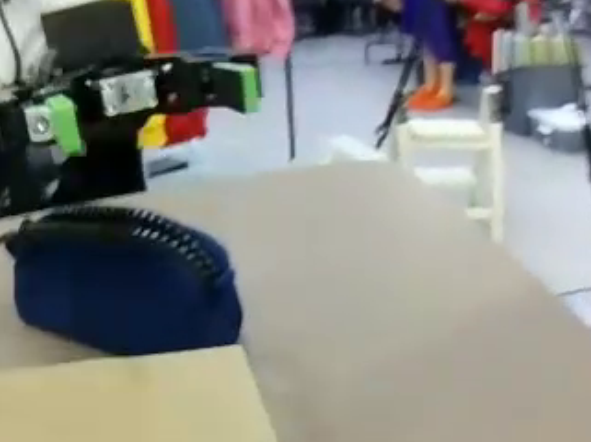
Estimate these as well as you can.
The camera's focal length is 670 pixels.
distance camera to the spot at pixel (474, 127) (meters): 2.62
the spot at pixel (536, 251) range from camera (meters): 2.38
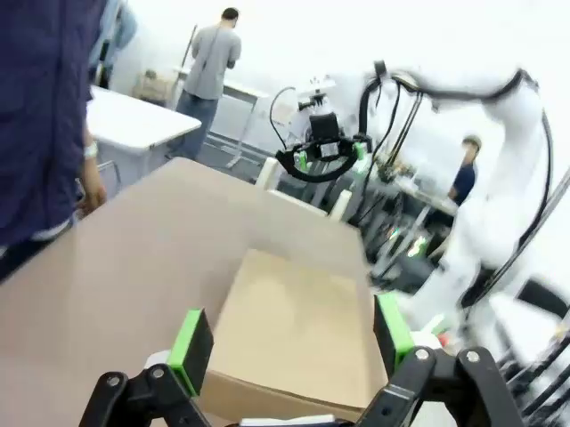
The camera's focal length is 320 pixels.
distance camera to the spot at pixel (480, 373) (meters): 0.08
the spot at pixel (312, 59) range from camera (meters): 3.42
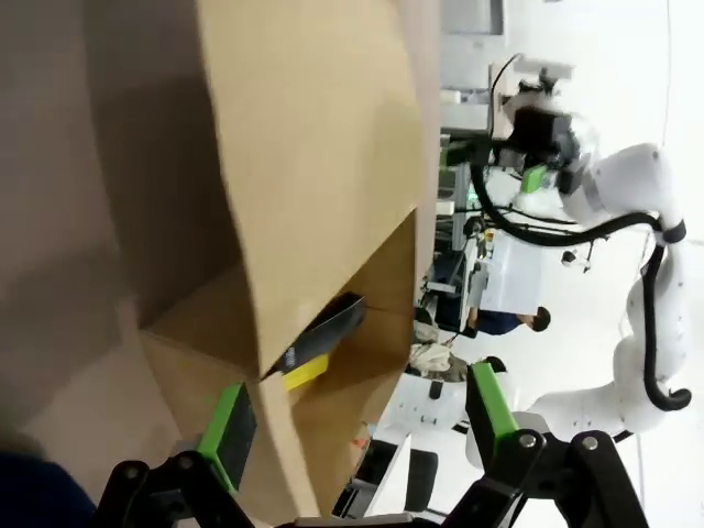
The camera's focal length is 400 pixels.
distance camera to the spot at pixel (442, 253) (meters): 2.47
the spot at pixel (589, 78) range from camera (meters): 2.77
